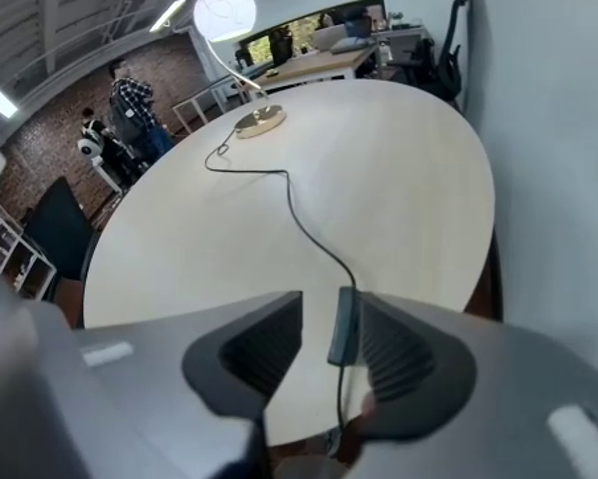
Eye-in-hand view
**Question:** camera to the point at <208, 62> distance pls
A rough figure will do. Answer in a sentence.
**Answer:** The camera sees the point at <208, 62> at a depth of 3767 mm.

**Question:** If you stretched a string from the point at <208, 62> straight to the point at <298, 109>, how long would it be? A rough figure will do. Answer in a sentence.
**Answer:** A straight line from the point at <208, 62> to the point at <298, 109> would be 5715 mm long.

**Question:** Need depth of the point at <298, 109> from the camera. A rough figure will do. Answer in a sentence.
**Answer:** The point at <298, 109> appears at a camera distance of 496 mm.

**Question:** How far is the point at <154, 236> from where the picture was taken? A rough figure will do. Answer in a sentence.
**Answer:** Looking through the camera, the point at <154, 236> is about 363 mm away.

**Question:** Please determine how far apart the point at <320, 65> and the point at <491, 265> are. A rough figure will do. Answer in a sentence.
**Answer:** The Euclidean distance from the point at <320, 65> to the point at <491, 265> measures 1317 mm.

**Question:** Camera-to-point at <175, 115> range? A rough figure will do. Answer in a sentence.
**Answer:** From the lens, the point at <175, 115> is about 3999 mm away.

